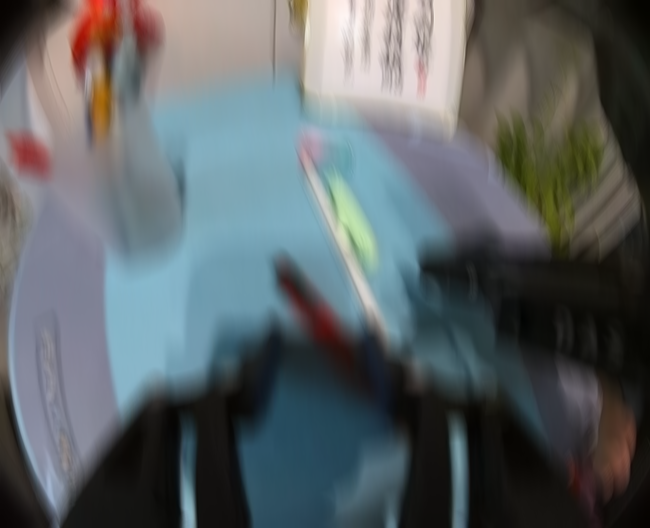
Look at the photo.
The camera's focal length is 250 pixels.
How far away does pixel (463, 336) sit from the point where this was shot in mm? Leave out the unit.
132
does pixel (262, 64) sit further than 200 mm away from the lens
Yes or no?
yes
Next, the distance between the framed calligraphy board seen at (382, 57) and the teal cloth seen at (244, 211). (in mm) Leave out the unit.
226
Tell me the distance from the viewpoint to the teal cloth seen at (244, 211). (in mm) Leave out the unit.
160
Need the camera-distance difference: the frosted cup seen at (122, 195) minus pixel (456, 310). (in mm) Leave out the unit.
-48
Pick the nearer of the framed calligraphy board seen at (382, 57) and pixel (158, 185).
pixel (158, 185)
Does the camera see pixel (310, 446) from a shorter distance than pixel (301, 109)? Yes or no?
yes
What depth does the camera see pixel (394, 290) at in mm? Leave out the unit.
143
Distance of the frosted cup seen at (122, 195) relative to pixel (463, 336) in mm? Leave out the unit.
208
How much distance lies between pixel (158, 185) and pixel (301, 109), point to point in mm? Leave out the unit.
183
